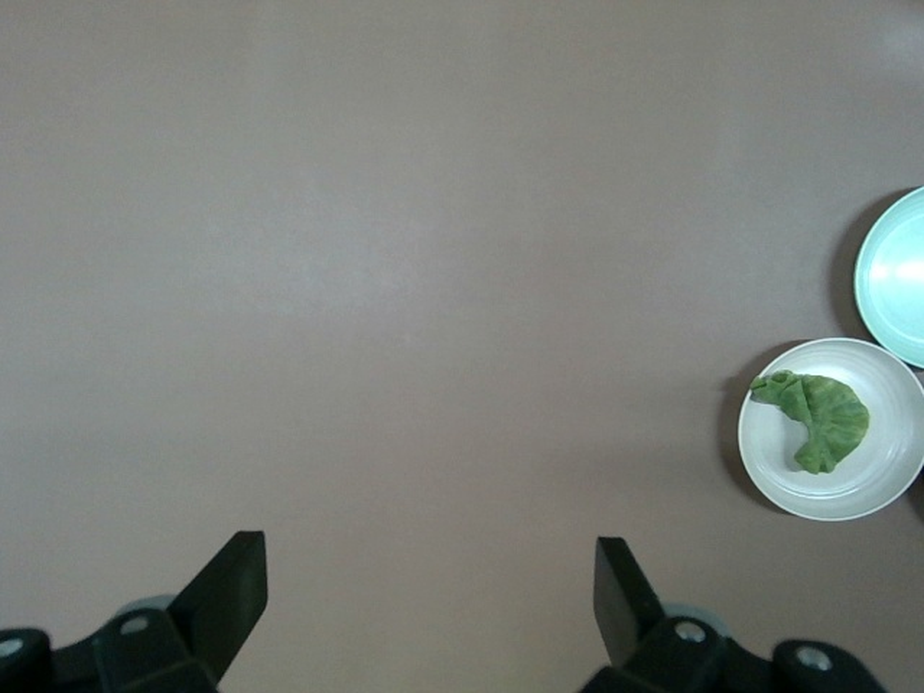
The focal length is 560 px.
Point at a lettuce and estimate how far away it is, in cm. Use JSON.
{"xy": [820, 416], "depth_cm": 59.4}
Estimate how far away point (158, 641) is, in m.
0.100
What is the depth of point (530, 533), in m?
0.650
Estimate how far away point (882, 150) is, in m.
0.592
